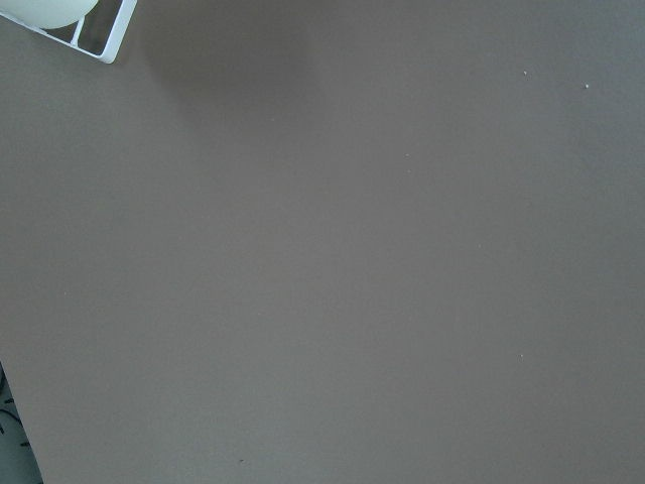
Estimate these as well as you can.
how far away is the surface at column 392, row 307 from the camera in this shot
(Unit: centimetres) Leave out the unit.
33.8

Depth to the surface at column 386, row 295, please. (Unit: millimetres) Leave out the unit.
338

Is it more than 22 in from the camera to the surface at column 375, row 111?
nope

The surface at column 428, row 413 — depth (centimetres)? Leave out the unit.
34.2

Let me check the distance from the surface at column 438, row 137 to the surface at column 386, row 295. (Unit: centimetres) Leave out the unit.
11.7

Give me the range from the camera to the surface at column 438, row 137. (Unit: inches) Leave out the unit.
12.8

